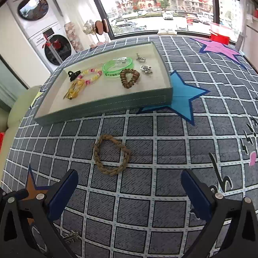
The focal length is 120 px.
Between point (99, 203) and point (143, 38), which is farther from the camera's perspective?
point (143, 38)

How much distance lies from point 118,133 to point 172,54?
0.26m

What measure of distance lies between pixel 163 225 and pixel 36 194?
221 mm

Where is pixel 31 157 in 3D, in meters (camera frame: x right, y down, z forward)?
(-0.216, 0.060, 0.202)

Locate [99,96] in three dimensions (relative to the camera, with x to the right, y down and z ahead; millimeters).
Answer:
(-59, -66, 230)

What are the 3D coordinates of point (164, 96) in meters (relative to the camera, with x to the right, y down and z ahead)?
(0.051, -0.048, 0.168)

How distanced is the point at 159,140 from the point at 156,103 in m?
0.06

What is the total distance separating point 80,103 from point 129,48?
0.648 feet

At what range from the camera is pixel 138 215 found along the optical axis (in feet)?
0.38

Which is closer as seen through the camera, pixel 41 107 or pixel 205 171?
pixel 205 171

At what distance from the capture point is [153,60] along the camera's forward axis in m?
0.26

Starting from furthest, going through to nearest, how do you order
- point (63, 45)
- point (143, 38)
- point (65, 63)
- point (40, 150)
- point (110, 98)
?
1. point (63, 45)
2. point (65, 63)
3. point (143, 38)
4. point (40, 150)
5. point (110, 98)

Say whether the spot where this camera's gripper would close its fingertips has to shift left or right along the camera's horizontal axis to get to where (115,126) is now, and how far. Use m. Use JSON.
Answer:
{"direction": "left", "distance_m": 0.022}

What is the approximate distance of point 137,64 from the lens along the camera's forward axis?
259mm

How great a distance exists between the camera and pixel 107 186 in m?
0.14

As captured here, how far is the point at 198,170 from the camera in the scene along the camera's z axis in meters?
0.12

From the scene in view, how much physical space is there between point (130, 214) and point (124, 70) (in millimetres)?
245

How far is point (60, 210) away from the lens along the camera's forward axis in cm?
6.1

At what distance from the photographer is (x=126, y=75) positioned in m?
0.24

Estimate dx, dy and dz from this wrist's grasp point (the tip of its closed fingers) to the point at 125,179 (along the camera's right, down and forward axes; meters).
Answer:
(-0.005, 0.019, 0.014)

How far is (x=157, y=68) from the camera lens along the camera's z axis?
0.24 m

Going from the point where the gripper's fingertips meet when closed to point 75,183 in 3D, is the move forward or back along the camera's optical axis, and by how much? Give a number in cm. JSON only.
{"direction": "back", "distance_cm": 3.3}

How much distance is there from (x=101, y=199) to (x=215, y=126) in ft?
0.62

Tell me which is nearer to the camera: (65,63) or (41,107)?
(41,107)

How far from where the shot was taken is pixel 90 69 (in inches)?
11.33

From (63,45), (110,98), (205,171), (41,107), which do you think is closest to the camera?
(205,171)

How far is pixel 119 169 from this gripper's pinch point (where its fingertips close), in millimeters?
23
